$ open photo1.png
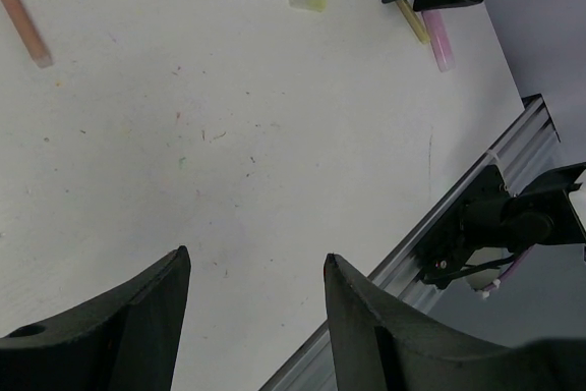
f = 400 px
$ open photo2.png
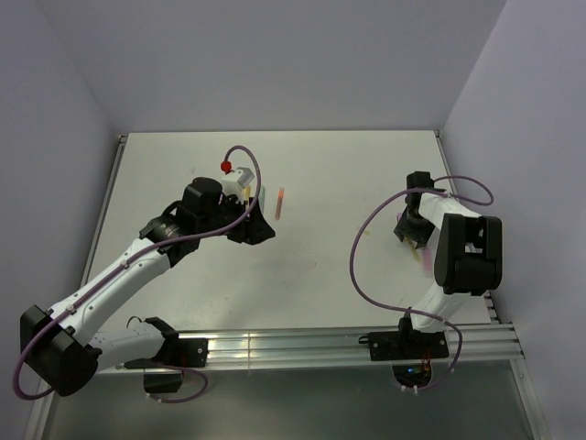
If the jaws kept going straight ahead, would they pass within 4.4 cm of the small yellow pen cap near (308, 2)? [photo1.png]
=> Nope
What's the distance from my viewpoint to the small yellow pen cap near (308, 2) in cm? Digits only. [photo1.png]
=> 41.6
